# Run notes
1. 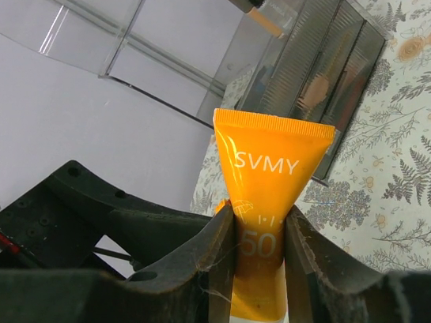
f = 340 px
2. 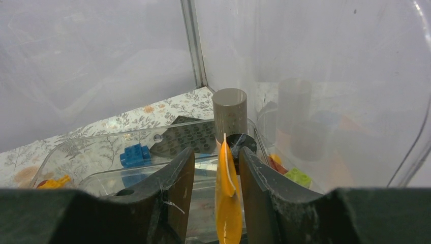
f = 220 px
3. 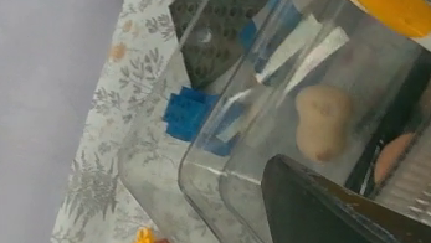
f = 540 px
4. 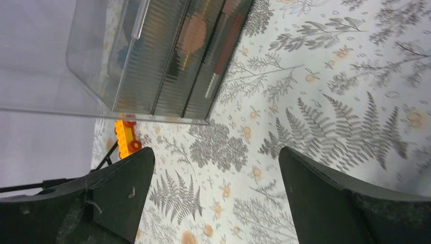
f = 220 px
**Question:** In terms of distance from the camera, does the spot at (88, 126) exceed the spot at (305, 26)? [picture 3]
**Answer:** yes

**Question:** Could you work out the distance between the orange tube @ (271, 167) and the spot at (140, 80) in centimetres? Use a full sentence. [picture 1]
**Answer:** In the real scene, the orange tube @ (271, 167) and the spot at (140, 80) are separated by 89.2 centimetres, point to point.

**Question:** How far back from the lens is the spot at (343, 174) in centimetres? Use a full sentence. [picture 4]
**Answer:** The estimated depth of the spot at (343, 174) from the camera is 9.4 centimetres.

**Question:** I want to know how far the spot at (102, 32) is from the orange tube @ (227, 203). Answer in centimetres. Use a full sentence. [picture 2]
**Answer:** The actual distance between the spot at (102, 32) and the orange tube @ (227, 203) is close to 56.4 centimetres.

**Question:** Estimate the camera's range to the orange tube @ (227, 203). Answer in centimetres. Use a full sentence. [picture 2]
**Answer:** The camera is separated from the orange tube @ (227, 203) by 14.4 centimetres.

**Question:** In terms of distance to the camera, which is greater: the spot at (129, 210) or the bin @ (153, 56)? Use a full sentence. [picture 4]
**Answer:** Of the spot at (129, 210) and the bin @ (153, 56), the one sitting further away is the bin @ (153, 56).

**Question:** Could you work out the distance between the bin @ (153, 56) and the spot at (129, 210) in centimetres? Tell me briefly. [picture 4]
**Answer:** Straight-line distance, the bin @ (153, 56) to the spot at (129, 210): 18.7 centimetres.

